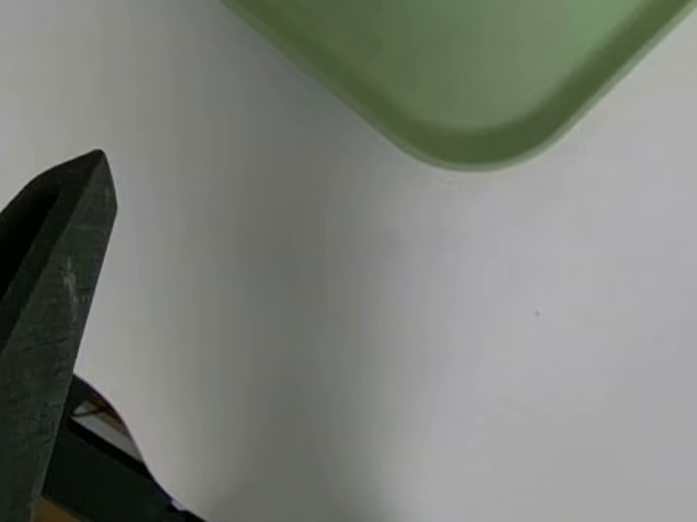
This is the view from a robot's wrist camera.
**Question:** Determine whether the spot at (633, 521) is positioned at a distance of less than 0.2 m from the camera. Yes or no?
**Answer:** no

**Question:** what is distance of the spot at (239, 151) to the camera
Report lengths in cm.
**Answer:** 29.2

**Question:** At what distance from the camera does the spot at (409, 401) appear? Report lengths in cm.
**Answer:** 33.4

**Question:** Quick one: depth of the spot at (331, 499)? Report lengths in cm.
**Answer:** 35.6

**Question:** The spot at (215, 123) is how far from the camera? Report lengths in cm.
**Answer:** 28.8

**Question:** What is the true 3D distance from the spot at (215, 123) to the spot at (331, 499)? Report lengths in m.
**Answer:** 0.150

